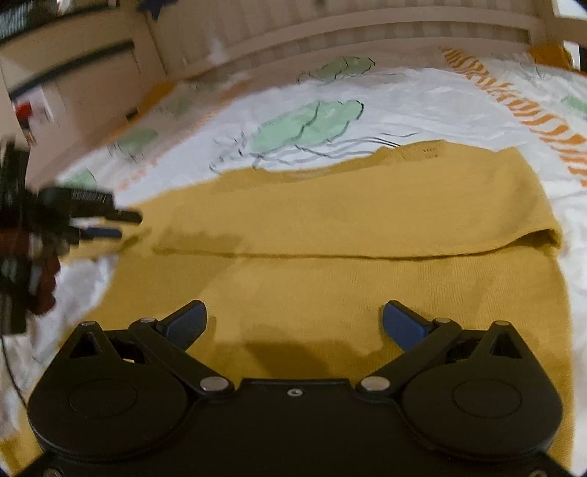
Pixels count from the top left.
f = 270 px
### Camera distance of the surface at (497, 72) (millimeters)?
468 millimeters

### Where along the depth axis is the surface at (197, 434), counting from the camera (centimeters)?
4.0 centimeters

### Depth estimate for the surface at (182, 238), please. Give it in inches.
10.7 inches

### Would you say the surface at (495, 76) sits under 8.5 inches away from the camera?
No

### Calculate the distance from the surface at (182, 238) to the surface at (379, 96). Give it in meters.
0.457 meters

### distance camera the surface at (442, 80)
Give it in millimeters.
502 millimeters

